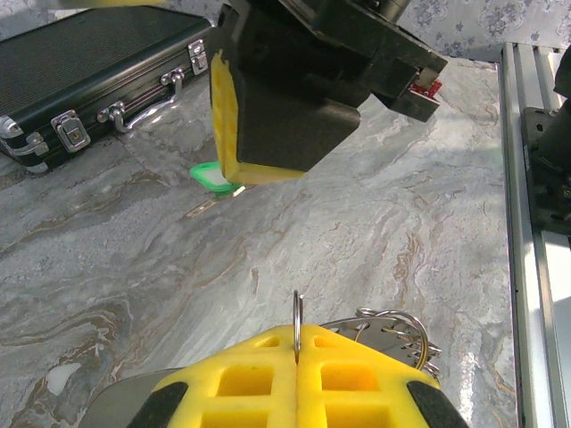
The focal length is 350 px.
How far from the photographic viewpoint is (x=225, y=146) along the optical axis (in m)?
0.163

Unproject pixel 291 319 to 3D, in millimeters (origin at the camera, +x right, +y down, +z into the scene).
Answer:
(1, 79, 262)

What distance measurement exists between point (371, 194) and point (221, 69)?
233 millimetres

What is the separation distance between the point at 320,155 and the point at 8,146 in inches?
13.28

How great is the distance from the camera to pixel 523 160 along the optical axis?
380 mm

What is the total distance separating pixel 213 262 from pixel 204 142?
16.9 centimetres

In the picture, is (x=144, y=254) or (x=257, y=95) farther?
(x=144, y=254)

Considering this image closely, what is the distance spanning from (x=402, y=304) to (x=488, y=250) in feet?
0.324

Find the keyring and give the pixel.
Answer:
(297, 312)

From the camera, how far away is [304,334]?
83 millimetres

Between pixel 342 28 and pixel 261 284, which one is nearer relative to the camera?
pixel 342 28

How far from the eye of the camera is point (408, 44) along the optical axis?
10.4 cm

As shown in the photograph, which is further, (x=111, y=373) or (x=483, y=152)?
(x=483, y=152)

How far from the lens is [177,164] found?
38.0 centimetres

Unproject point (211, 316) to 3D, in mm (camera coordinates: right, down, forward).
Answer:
(-60, 77, 264)

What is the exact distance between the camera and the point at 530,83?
0.486 m

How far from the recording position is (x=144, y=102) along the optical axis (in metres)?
0.426

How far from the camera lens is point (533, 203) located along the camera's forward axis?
1.084 feet
